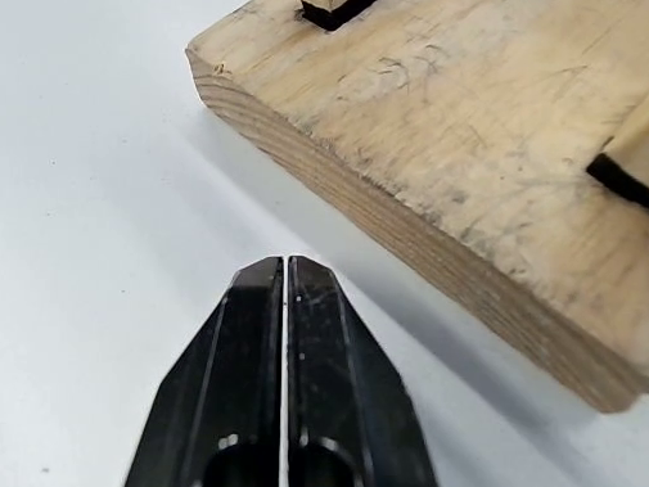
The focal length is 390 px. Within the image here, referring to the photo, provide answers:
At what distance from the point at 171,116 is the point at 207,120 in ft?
0.052

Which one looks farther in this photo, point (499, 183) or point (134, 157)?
point (134, 157)

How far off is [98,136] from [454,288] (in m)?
0.145

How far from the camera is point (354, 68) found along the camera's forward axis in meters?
0.127

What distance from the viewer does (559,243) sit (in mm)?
91

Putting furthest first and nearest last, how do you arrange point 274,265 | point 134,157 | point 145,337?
1. point 134,157
2. point 145,337
3. point 274,265

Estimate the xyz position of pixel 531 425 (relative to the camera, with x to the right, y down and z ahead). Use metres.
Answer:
(0.049, 0.043, 0.096)

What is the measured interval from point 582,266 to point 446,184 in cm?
3.4

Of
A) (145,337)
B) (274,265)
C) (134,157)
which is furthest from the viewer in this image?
(134,157)

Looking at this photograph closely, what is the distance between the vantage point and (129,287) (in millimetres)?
119

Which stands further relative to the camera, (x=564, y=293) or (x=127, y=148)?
(x=127, y=148)

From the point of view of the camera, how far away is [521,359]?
4.04 inches

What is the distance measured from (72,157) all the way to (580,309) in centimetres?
17.1

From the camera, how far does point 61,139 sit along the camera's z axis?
0.153 metres

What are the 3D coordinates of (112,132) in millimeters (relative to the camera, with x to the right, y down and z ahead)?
(-86, -45, 152)

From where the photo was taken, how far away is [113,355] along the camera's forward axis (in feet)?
0.357

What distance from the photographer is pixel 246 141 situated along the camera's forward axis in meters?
0.144

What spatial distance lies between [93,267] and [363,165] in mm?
93

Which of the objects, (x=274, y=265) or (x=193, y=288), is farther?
(x=193, y=288)

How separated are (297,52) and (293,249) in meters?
0.069

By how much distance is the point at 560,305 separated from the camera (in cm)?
8.5

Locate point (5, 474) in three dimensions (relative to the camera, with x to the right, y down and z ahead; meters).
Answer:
(-0.083, 0.060, 0.094)

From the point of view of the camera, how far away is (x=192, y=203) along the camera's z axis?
0.133m
